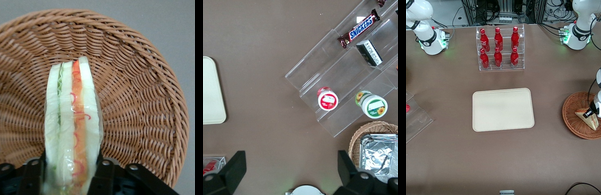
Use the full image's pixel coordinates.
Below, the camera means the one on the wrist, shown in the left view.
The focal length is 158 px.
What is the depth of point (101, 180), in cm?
9.0
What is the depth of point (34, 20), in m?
0.168
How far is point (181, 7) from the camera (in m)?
0.225
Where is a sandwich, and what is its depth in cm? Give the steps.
Position in the image: (72, 130)
Edge pixels: (44, 124), (102, 127)
Size in the image = √((102 - 44)² + (127 - 124)²) = 58 px
Physical size ≈ 5.3 cm
Distance = focal length · physical size / size in the image = 158 · 5.3 / 58 = 14.4 cm
